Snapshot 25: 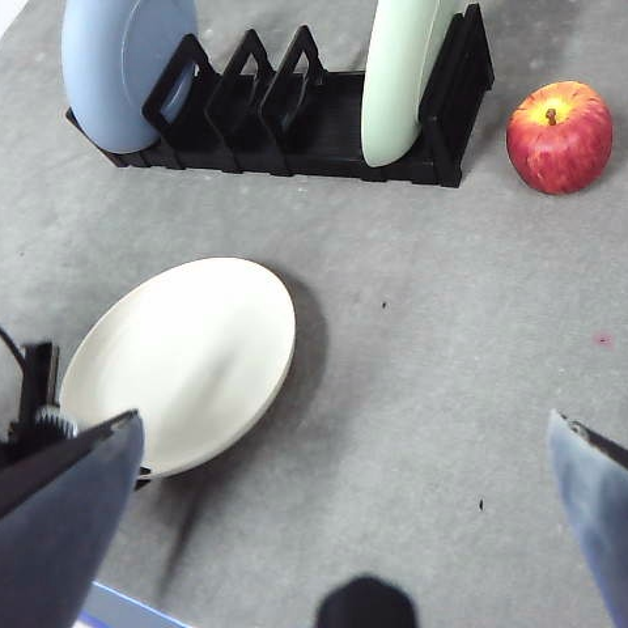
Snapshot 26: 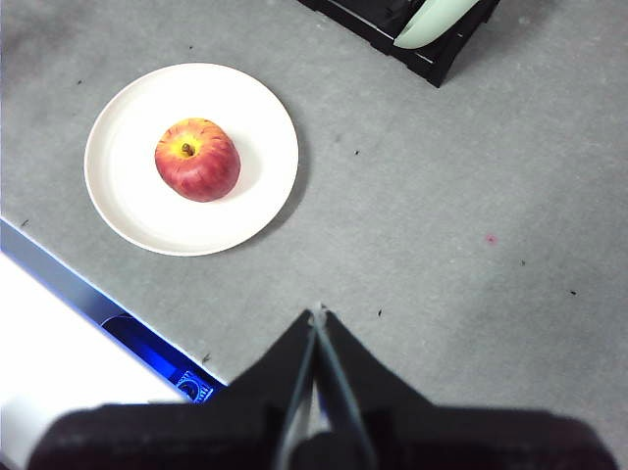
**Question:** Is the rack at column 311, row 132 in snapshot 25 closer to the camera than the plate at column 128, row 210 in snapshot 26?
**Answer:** no

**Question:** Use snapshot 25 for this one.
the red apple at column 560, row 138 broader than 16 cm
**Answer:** no

